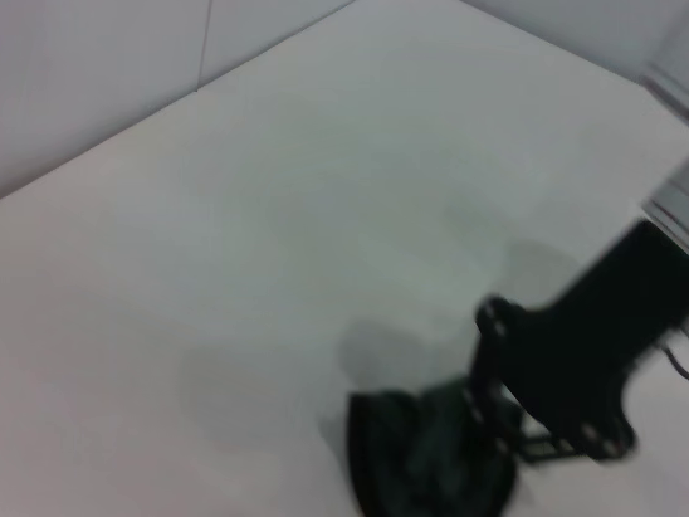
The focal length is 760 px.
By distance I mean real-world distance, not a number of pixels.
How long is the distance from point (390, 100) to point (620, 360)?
0.385 m

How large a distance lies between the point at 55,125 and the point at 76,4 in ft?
0.260

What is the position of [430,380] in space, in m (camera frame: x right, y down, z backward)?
(0.049, 0.070, -0.438)

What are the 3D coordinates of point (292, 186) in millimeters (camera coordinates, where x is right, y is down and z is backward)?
(-36, -50, -535)

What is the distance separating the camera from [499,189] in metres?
0.601

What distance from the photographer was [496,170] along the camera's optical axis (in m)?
0.620

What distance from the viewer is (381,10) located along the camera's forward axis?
30.75 inches

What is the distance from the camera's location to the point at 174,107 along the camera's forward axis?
1.854 feet

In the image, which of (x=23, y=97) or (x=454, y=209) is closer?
(x=23, y=97)

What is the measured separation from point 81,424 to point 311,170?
258 millimetres

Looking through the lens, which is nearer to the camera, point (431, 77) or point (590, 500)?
point (590, 500)

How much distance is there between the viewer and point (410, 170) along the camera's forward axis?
1.929 ft

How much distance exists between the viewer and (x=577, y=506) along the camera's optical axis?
0.401 meters

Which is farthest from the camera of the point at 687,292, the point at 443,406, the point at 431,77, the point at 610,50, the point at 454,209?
the point at 610,50

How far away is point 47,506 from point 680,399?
368mm

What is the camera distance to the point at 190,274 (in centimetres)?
45.0

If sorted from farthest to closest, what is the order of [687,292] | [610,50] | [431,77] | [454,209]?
1. [610,50]
2. [431,77]
3. [454,209]
4. [687,292]

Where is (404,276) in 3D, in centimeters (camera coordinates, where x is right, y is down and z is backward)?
(3.9, 1.2, -49.8)

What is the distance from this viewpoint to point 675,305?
317 mm

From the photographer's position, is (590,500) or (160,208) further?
(160,208)

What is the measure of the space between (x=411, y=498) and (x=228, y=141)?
11.70 inches

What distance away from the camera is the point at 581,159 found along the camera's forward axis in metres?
0.667

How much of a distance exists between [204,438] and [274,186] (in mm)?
209
